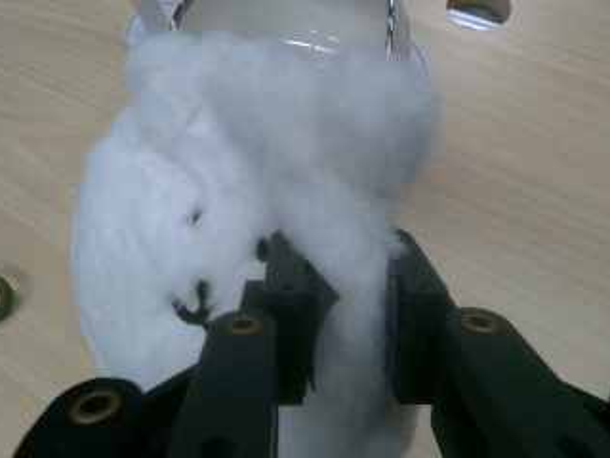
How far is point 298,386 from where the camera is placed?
7.9 cm

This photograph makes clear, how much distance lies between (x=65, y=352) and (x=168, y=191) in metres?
0.200

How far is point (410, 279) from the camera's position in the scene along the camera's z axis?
3.03 inches

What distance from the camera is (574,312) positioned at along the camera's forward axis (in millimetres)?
237

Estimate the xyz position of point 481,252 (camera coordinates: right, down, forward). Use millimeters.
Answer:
(108, 15, 254)

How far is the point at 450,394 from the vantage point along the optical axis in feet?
0.226

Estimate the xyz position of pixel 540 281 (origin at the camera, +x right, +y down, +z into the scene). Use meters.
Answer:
(0.139, 0.031, 0.245)

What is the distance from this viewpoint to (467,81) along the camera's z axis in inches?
11.78

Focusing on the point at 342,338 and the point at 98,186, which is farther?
the point at 98,186

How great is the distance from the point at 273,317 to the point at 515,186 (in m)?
0.245

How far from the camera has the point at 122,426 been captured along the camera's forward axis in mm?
52

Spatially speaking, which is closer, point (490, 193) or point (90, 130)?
point (490, 193)

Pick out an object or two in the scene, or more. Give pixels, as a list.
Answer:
- white fur [279, 191]

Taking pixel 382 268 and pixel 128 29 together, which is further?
pixel 128 29

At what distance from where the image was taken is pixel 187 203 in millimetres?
110

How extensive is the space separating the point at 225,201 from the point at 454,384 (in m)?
0.065

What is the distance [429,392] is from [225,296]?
0.049 metres

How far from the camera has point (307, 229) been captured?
87 millimetres
